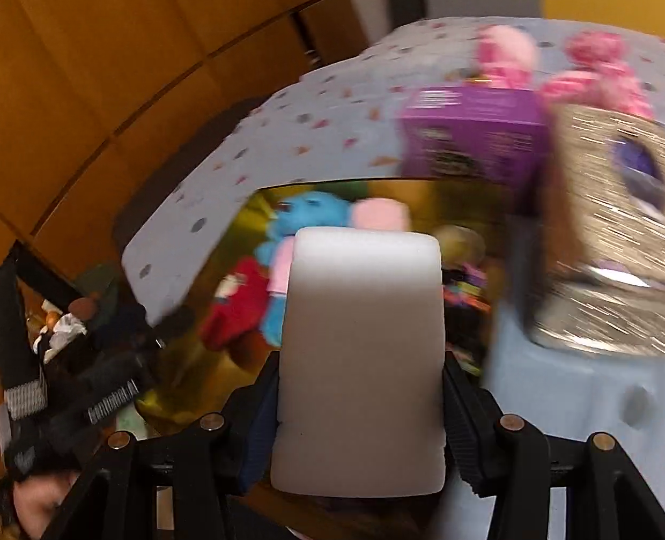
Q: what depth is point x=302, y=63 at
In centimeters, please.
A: 109.4 centimeters.
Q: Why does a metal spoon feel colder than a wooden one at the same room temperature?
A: Metal conducts heat away from the skin faster than wood does.
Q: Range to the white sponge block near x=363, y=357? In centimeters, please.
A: 10.5 centimeters.
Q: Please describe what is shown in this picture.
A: A black gripper holds a white rounded block in front of an open gold-coloured box of colourful soft items, on a table with a patterned cloth, a purple box and a shiny gold object.
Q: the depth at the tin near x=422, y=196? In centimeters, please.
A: 27.2 centimeters.
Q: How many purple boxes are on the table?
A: One purple box
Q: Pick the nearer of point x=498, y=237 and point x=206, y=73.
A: Point x=498, y=237.
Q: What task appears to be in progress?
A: Placing items into or removing them from a box
